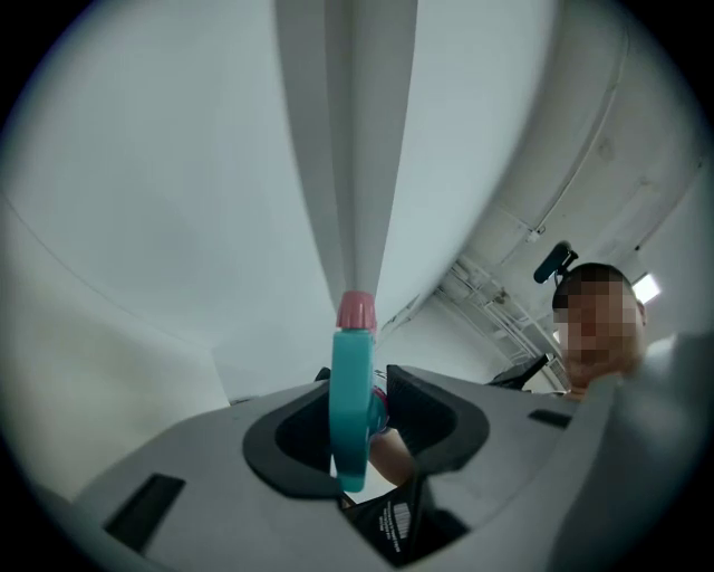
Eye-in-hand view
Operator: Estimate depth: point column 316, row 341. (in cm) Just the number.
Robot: 118.4
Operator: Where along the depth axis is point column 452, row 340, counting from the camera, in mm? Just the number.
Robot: 2371
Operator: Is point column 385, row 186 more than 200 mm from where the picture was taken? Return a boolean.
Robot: true
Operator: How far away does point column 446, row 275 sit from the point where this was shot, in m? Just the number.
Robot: 2.395
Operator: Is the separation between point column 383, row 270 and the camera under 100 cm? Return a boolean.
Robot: true
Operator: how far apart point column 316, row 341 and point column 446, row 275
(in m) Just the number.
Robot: 2.114
